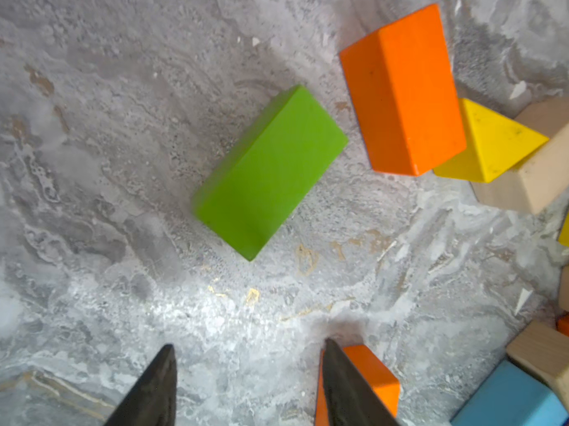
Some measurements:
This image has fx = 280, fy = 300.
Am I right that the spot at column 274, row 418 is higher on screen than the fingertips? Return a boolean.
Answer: False.
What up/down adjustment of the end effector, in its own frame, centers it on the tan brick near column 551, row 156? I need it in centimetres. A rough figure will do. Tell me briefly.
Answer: It's 4 cm up in the gripper's frame.
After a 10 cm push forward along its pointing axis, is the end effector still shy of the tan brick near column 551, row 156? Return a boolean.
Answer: False
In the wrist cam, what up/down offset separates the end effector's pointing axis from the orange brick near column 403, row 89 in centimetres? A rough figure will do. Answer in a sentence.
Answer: Measured in the wrist cam image, the orange brick near column 403, row 89's vertical distance from the end effector's aim line is 7 cm up.
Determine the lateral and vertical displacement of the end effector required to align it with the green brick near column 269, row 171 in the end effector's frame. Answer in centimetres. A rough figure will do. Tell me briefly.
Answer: The gripper should go 1 cm right and 5 cm up.
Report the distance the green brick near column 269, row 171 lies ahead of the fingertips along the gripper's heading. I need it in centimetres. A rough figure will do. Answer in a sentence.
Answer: Projected onto the approach axis, the distance from the fingertips to the green brick near column 269, row 171 comes to 3 cm.
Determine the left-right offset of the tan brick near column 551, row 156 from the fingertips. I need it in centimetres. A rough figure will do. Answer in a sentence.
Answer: The lateral offset of the tan brick near column 551, row 156 from the gripper fingertips is 15 cm right.
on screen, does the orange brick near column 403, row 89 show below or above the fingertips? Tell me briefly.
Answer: In the image, the orange brick near column 403, row 89 is above the fingertips.
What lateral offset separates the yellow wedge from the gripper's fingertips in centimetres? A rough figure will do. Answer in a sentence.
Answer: Seen from the wrist camera, the yellow wedge is offset from the fingertips by 11 cm right.
